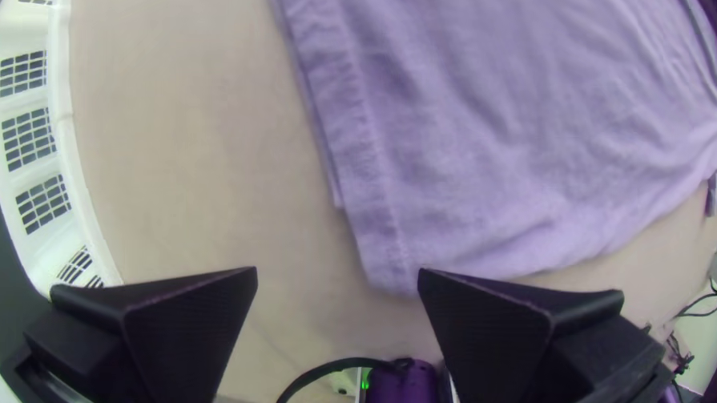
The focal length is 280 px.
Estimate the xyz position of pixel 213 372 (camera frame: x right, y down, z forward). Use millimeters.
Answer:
(-45, 55, 67)

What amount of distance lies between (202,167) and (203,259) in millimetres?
62

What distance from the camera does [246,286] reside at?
0.095 metres

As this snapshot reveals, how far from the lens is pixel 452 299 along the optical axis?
8.3 cm

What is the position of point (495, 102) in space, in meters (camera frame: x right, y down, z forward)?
(0.064, -0.045, 0.110)

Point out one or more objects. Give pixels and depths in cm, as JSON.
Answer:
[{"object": "t-shirt", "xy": [451, 183], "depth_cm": 12.7}]

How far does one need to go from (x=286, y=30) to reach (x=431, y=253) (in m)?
0.131

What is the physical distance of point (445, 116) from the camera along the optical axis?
0.378 feet

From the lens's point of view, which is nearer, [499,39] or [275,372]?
[499,39]

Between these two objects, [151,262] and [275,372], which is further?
[275,372]

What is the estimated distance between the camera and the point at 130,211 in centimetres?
14.4

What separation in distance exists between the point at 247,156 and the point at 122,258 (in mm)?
158

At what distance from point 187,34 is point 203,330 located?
13.5 cm

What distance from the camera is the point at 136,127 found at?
0.121 metres

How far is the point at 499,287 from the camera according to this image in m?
0.068

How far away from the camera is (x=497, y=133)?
11.6 cm

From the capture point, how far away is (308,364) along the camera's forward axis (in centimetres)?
18.7

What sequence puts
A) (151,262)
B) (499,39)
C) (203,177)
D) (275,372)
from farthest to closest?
(275,372), (151,262), (203,177), (499,39)
